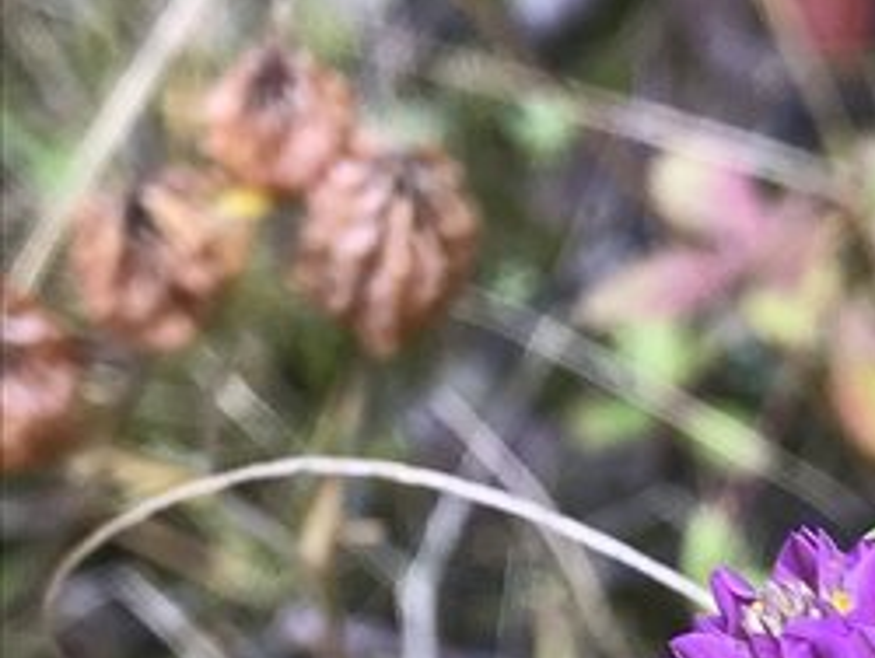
Side to side, the width of the brown dried cone @ 386,243 is about 0.010m.
The z-distance from the camera to the brown dried cone @ 386,243 is 0.224m.
